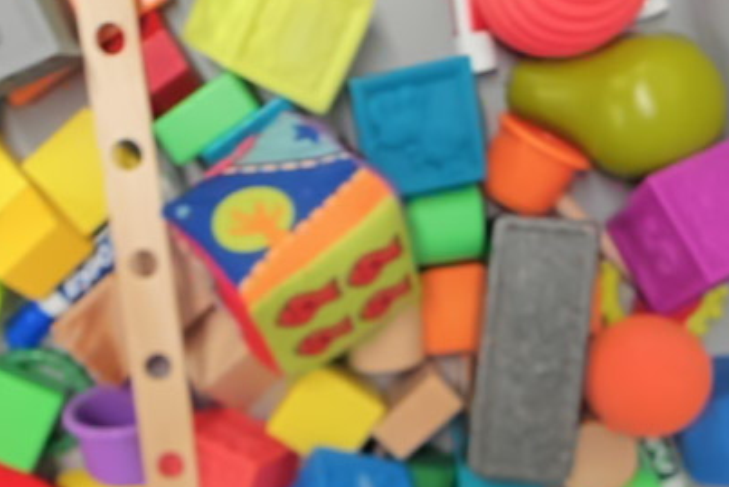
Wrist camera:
Suppose the picture is drawn on a screen starting at its top row. Which shows up first, the orange ball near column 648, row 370 or the blue block near column 415, row 114?
The blue block
If a caption for this image read 'the blue block near column 415, row 114 is on the right, the orange ball is on the left', would the caption contain an error?
Yes
Is the list [the orange ball, the blue block near column 415, row 114] already sorted by image x from smallest to largest, with x growing rightward?
No
Which side of the photo, bottom or top, should a crop start from so that the blue block near column 415, row 114 disappears before the orange ball?
Top
